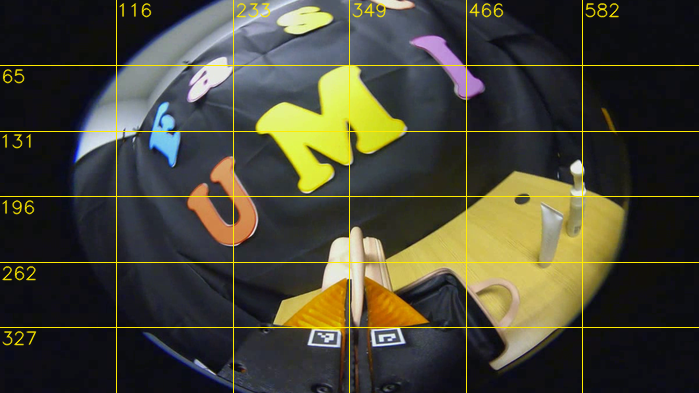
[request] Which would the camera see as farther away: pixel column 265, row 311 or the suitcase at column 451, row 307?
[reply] pixel column 265, row 311
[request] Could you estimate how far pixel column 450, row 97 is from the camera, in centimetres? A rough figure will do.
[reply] roughly 41 cm
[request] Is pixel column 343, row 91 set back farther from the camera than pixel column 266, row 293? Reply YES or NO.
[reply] NO
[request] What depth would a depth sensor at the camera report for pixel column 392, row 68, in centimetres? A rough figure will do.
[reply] roughly 39 cm
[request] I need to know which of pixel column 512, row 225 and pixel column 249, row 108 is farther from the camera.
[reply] pixel column 249, row 108
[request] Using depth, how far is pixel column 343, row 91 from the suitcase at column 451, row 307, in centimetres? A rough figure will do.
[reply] roughly 62 cm
